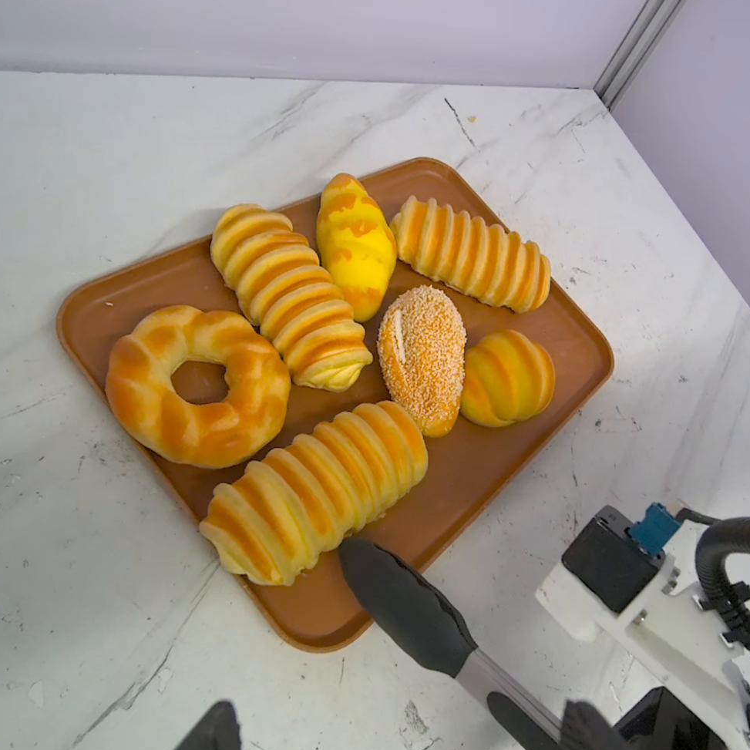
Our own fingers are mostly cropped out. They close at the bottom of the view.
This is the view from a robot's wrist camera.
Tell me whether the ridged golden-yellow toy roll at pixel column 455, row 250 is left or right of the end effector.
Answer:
right
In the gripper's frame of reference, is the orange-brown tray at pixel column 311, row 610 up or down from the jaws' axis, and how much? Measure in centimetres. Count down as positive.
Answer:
13.6
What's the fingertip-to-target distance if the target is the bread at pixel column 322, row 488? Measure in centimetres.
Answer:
21.0
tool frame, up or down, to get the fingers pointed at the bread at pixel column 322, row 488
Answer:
down
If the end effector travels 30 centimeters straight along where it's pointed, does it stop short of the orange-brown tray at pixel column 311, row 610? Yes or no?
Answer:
No
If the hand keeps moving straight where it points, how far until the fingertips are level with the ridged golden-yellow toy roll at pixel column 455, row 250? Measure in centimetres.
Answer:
38.6
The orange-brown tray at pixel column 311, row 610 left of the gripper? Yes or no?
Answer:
Yes
